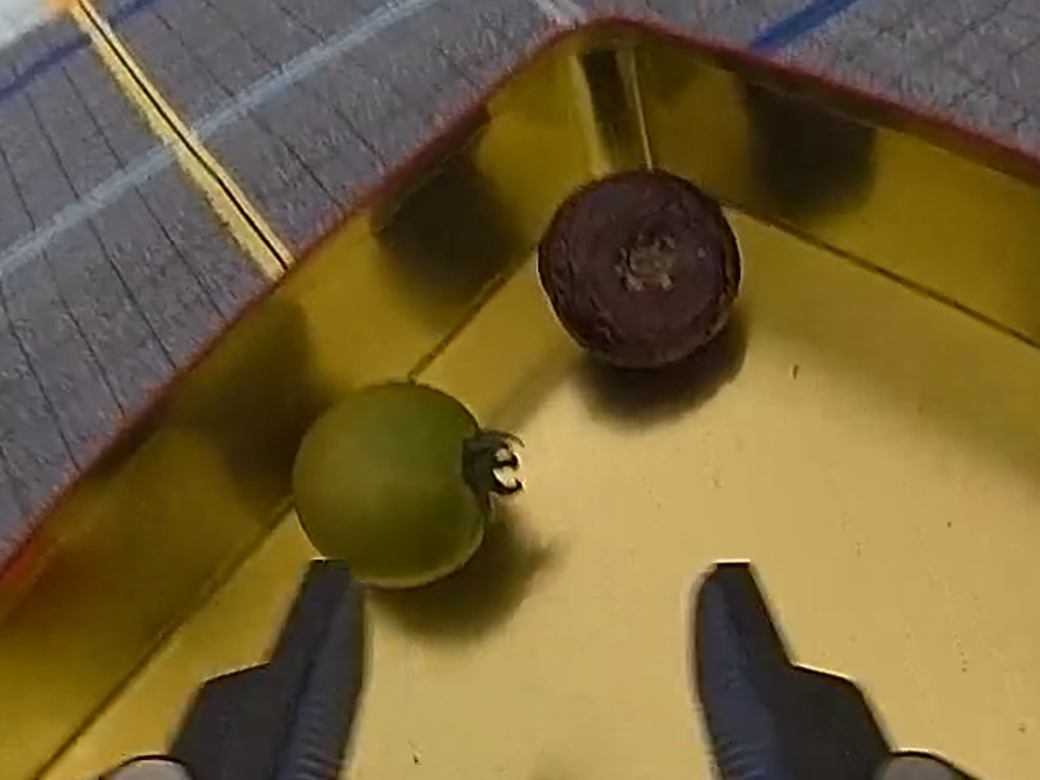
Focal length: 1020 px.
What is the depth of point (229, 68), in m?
0.317
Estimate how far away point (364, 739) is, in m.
0.172
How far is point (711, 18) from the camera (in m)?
0.275
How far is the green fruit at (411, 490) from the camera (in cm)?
17.8
